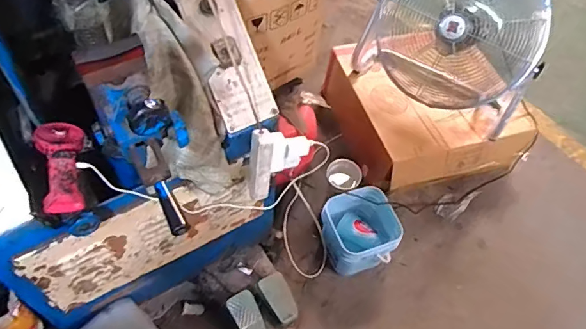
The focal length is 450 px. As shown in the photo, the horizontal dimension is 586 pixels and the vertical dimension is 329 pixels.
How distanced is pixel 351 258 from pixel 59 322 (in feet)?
2.62

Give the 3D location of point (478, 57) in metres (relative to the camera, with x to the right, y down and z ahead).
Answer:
(0.611, -0.351, 1.505)

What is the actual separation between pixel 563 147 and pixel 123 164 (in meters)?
1.74

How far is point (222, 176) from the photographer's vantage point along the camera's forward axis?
1005mm

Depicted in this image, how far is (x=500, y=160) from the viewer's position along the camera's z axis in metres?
1.63

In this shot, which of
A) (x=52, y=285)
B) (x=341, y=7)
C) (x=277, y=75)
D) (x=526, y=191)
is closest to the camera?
(x=52, y=285)

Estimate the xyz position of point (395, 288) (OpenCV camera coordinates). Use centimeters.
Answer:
(32.6, 39.3, 144.8)

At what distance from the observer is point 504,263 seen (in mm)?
1575

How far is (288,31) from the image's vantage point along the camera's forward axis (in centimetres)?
130.3

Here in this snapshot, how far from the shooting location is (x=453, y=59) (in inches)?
58.92

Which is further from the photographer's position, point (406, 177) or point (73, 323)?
point (406, 177)

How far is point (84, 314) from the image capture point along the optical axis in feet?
3.81

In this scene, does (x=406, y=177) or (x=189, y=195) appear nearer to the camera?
(x=189, y=195)

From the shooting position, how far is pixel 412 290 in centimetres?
145.3

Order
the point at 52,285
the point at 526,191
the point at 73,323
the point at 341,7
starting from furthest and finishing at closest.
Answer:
the point at 341,7 → the point at 526,191 → the point at 73,323 → the point at 52,285

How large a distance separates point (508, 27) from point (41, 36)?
1.36 m

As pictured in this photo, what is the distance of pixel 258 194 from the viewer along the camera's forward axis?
1.05m

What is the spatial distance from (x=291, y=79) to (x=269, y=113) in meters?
0.52

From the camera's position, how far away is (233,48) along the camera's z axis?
3.135ft

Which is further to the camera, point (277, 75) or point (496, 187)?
point (496, 187)

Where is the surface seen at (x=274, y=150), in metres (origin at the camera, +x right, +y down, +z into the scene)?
(-0.042, -0.032, 1.006)

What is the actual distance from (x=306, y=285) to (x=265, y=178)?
1.789ft

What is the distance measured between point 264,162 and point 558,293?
3.857ft
